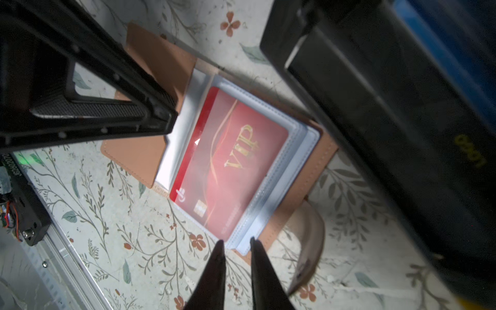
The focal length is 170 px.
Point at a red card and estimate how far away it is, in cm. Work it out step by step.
Location: (236, 141)
Opposite edges: (190, 215), (251, 108)
Span in the image = √((251 - 190)² + (215 - 108)²) = 123 px
Actual span ≈ 8.4 cm
Depth = focal length × actual span / span in the image = 170 × 8.4 / 123 = 11.6 cm
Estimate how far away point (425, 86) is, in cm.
7.8
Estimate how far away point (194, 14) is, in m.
0.12
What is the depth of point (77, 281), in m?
0.24
